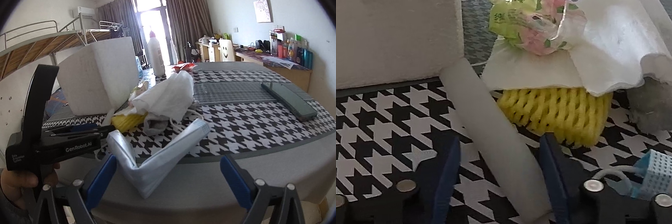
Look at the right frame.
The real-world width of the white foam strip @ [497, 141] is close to 2 cm.
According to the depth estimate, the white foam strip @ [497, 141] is 11 cm from the camera.
